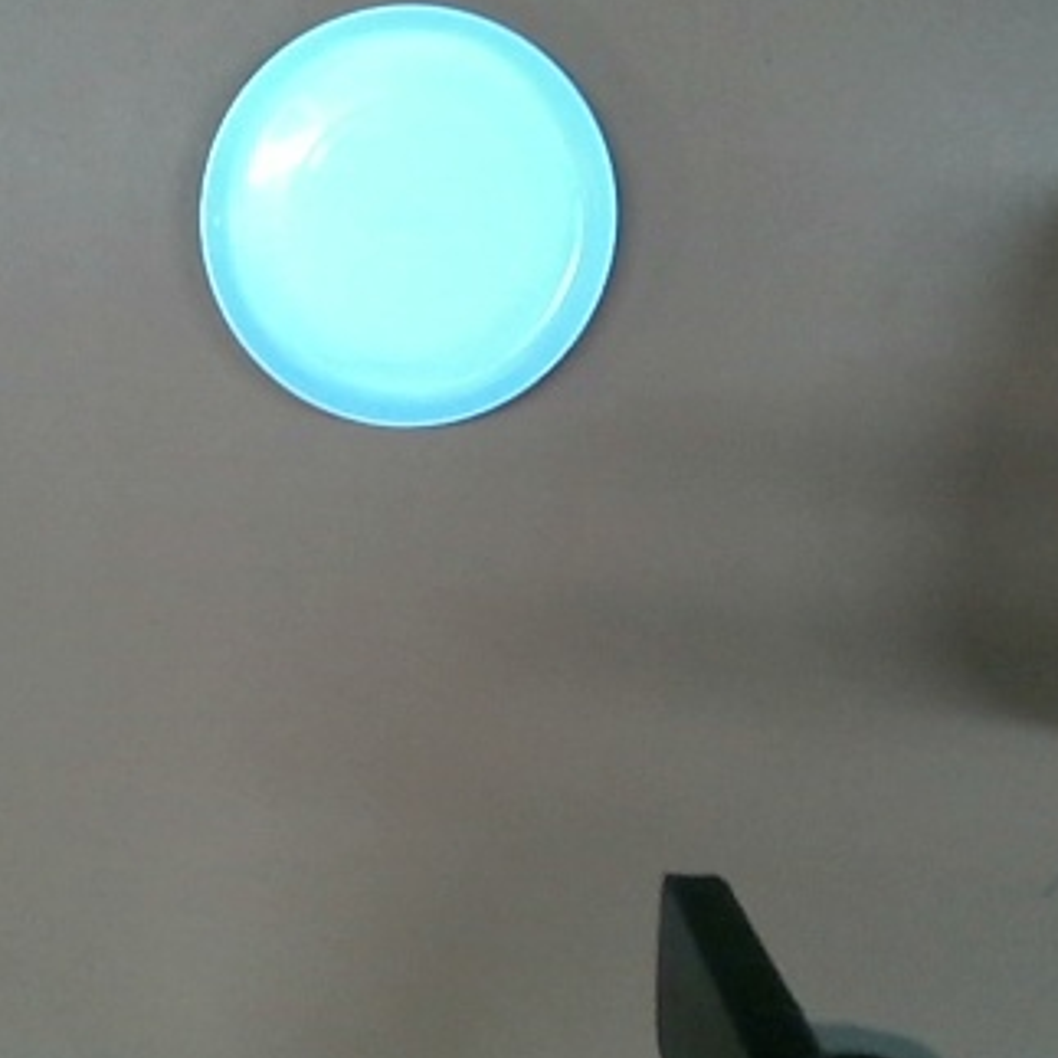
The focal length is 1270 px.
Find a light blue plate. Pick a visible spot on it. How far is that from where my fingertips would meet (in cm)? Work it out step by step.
Where the fingertips would meet: at (284, 946), depth ~ 16.4 cm
Light blue plate: at (407, 191), depth ~ 57.4 cm
Ahead = object depth - fingertip depth = 57.4 - 16.4 = 41.0 cm
Right of the fingertips ~ 3.0 cm
Down from the fingertips ~ -18.6 cm
Distance = sqrt(ahead**2 + right**2 + down**2) = sqrt(41.0**2 + 3.0**2 + (-18.6)**2) = 45.1 cm
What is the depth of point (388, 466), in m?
0.605
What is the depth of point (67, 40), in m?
0.580
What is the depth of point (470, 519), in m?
0.607
